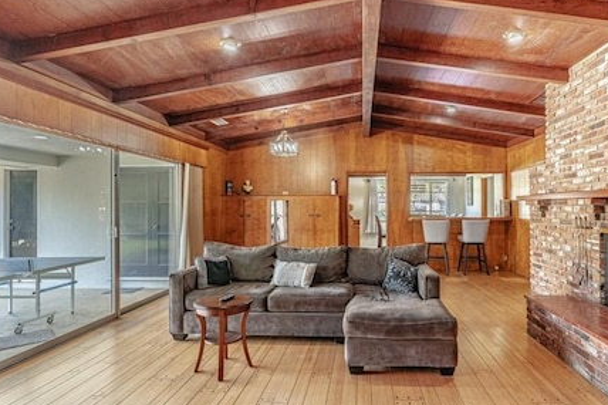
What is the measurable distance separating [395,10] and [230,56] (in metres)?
1.67

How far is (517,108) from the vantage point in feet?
17.1

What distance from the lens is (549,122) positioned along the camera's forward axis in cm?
428

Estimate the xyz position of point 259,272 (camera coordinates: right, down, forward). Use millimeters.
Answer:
(-474, 780, 4616)

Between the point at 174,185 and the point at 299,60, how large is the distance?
131 inches

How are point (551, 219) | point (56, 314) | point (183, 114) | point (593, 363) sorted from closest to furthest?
point (593, 363) → point (551, 219) → point (56, 314) → point (183, 114)

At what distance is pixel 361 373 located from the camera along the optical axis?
10.2 feet

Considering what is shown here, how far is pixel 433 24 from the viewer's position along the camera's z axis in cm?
339

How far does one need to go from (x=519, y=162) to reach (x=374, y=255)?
418cm

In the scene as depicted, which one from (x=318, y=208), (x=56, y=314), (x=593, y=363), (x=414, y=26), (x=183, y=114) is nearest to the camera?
(x=593, y=363)

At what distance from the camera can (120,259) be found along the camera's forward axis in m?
5.12

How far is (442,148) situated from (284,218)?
11.0ft

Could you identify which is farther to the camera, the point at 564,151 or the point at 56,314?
the point at 56,314

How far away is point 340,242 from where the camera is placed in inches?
306

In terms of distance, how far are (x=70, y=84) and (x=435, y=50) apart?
3519mm

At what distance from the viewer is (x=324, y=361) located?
3.38m

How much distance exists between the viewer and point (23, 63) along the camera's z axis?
3485 millimetres

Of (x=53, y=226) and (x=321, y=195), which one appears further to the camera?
(x=321, y=195)

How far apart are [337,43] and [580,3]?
2147mm

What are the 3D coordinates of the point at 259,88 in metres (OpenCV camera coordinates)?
(-0.54, -1.46, 5.29)

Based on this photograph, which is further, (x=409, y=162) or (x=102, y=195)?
(x=409, y=162)

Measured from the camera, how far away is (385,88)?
5.64 meters

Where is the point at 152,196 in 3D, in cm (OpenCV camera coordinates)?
(-226, -9, 648)
